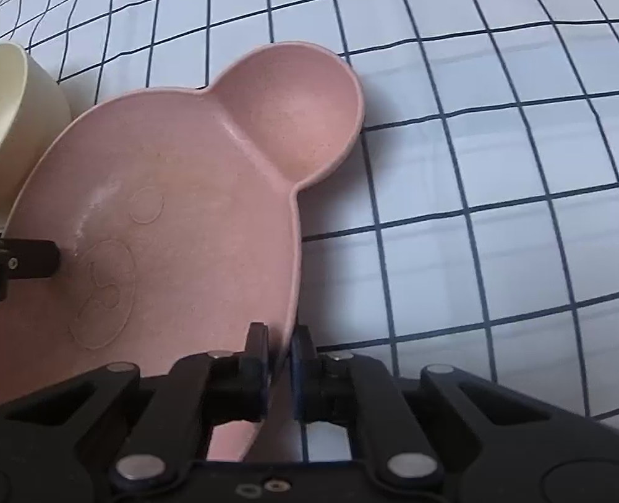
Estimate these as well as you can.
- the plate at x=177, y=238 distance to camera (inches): 7
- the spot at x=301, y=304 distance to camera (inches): 8
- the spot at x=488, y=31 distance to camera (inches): 8
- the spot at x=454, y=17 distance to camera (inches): 8
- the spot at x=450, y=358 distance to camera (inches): 7
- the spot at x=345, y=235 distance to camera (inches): 8
